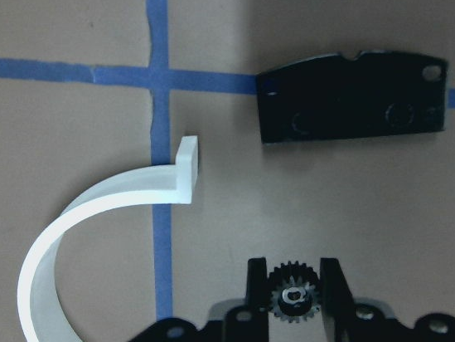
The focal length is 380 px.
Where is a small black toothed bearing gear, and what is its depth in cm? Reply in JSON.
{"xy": [292, 281], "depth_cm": 14.8}
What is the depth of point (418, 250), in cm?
21.9
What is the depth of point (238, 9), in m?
0.178
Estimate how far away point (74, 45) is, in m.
0.182
